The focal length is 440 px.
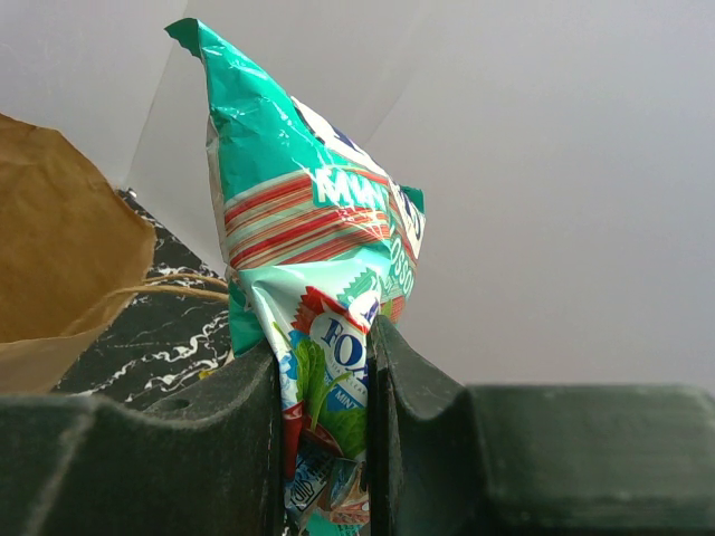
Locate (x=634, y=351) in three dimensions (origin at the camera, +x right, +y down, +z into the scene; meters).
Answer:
(0.410, 0.117, 0.647)

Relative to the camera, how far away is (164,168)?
0.88m

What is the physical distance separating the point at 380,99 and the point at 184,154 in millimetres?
409

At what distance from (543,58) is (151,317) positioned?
2.270 ft

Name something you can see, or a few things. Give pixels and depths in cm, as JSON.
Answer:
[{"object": "packet", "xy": [301, 211], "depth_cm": 11.0}]

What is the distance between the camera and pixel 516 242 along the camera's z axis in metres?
0.68

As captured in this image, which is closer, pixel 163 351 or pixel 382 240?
pixel 382 240

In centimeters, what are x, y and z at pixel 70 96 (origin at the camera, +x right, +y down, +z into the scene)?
(-47.4, -29.0, 71.7)

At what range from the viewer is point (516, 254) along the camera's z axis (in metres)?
0.68

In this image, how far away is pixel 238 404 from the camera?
70mm

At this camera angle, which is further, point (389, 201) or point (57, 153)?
point (57, 153)

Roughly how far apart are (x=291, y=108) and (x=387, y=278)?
5.1 centimetres

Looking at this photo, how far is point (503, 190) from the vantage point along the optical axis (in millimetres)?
666

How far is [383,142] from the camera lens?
718mm

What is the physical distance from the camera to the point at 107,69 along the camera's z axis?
0.74 m

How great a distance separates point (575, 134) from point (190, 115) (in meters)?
0.67

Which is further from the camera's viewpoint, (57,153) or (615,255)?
(615,255)

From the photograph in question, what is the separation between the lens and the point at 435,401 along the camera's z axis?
2.89 inches
